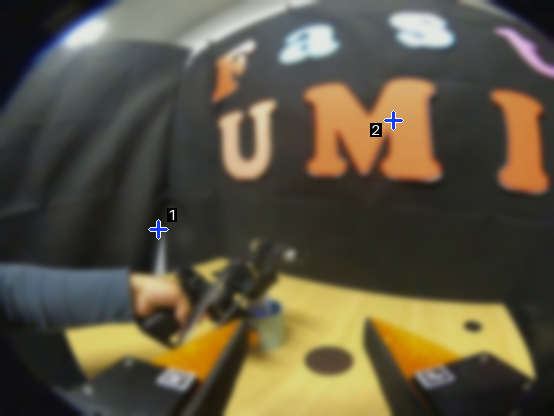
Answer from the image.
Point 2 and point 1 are 104.1 cm apart.
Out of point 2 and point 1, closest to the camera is point 2.
